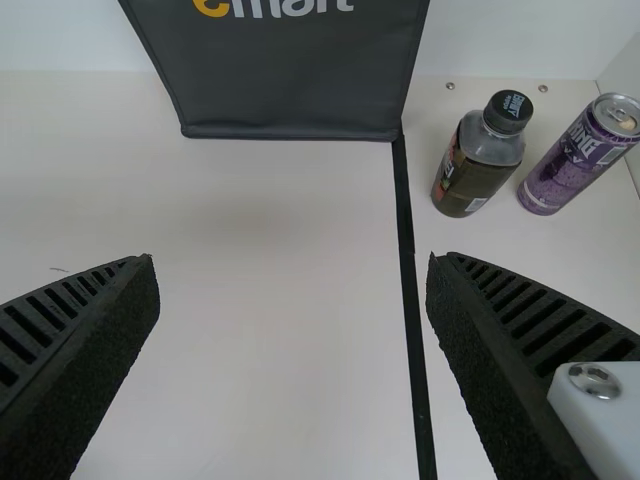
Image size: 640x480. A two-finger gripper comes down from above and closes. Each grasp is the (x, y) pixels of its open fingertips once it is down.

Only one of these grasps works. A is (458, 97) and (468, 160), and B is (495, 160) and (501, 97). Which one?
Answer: B

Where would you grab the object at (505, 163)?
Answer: [[461, 101], [532, 151]]

